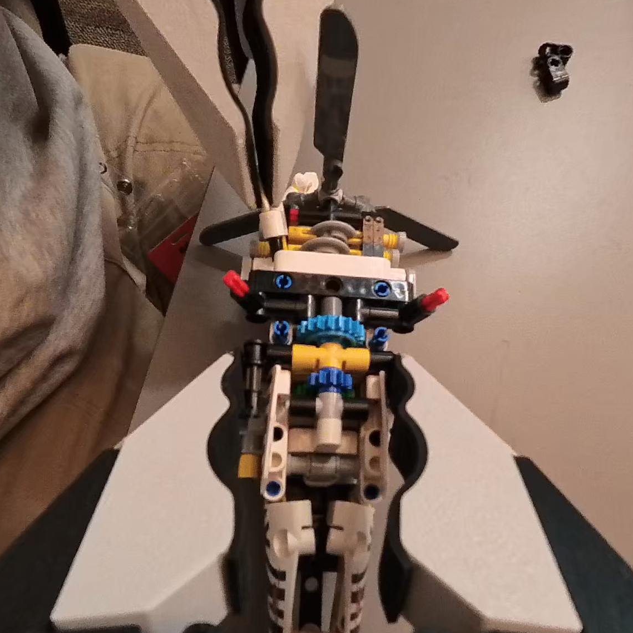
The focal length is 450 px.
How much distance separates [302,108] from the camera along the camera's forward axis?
15.0 centimetres

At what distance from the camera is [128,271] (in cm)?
31.1

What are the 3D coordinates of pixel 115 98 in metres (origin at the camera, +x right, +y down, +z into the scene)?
(-0.143, -0.149, 0.355)

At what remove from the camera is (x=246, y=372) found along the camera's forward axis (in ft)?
0.460

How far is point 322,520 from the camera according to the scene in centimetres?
13.6

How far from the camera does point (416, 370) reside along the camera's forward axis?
0.119 metres

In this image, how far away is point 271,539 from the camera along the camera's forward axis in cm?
12.6

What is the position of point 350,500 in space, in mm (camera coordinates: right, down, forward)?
(11, 62, 138)

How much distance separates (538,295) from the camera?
0.690ft

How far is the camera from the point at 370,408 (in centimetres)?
13.8

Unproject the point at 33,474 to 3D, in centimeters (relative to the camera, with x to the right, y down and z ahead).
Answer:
(-16.7, 9.5, 25.3)

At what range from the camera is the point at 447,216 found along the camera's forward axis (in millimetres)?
226
